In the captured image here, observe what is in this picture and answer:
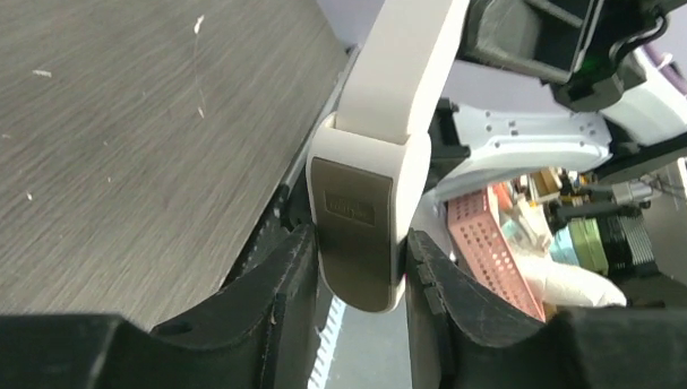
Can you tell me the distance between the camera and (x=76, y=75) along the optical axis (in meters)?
0.305

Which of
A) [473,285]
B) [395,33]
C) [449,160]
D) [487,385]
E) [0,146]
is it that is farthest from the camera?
[449,160]

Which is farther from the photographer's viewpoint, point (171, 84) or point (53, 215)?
point (171, 84)

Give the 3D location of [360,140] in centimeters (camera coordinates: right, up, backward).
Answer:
(0.5, 1.4, -12.9)

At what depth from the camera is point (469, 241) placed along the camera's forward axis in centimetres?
83.7

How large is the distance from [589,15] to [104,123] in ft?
0.920

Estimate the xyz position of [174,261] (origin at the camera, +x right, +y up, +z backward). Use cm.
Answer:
(-11.0, -4.4, -32.9)

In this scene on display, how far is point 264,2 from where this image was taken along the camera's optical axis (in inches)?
21.42

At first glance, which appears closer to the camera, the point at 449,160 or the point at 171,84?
the point at 171,84

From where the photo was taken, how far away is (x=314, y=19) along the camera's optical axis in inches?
25.59

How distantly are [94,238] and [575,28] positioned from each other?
0.884ft

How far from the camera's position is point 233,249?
1.254 ft

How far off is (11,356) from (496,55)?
15.8 cm

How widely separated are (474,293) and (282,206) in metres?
0.375

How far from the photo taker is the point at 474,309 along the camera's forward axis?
0.082 metres

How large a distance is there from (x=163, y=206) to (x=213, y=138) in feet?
0.281

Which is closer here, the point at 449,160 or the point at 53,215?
the point at 53,215

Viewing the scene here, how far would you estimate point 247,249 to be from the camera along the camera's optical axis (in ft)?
1.301

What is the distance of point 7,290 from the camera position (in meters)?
0.238

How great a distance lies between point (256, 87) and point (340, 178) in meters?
0.372

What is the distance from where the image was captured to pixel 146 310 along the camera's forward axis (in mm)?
300

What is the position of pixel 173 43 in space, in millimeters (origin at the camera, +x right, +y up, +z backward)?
(-135, 121, -391)

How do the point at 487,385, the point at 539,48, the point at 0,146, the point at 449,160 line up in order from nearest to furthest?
the point at 487,385 → the point at 539,48 → the point at 0,146 → the point at 449,160
